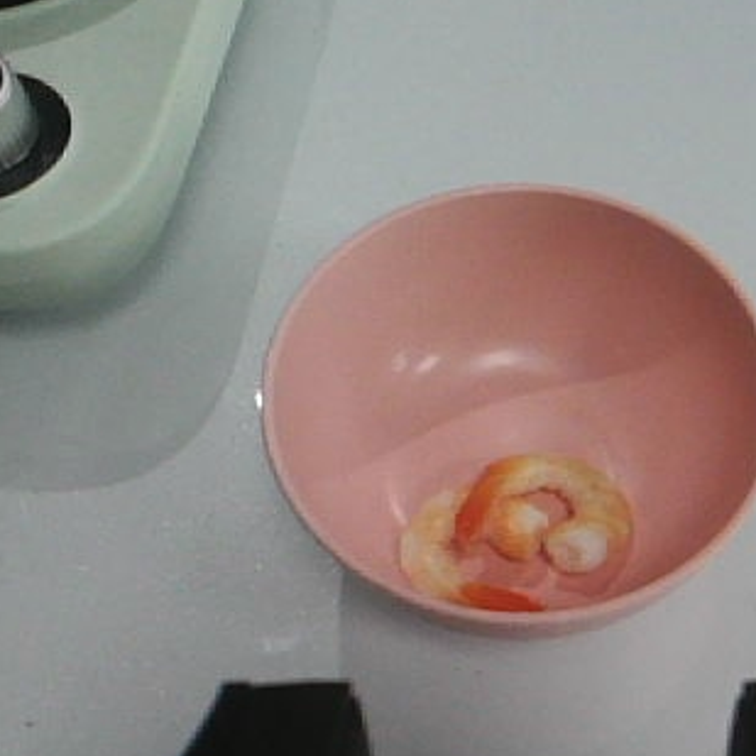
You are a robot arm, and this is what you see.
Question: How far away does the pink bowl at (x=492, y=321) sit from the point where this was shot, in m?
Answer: Approximately 0.361 m.

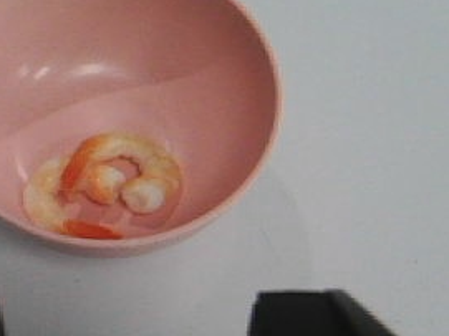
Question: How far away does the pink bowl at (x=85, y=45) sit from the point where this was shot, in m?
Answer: Approximately 0.361 m.

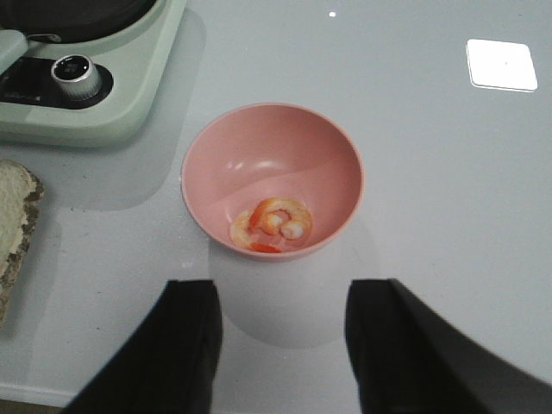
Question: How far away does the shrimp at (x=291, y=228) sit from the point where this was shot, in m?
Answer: Approximately 0.328 m.

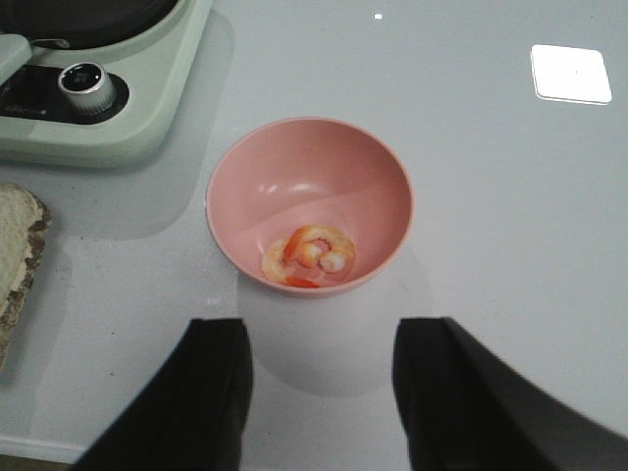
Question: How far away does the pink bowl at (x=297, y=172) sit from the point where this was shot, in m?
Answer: Approximately 0.360 m.

